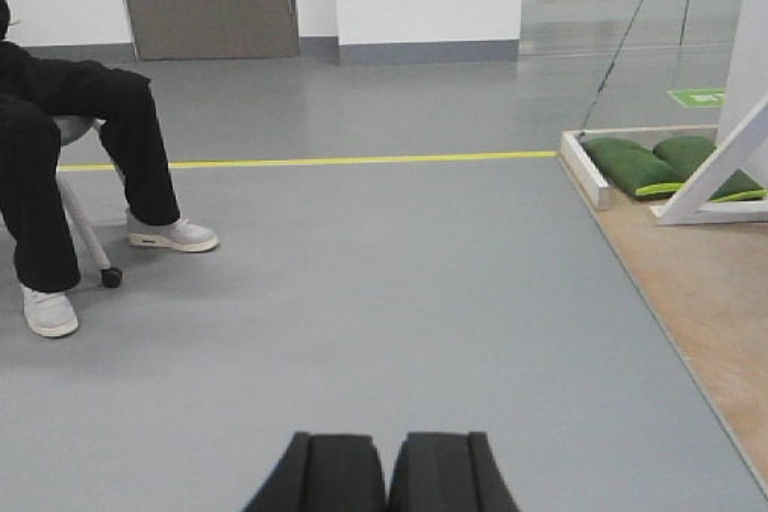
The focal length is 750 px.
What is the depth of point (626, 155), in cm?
249.4
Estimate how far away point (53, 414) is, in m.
1.577
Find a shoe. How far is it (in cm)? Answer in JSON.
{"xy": [49, 312], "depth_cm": 182.9}
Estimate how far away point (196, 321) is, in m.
1.871
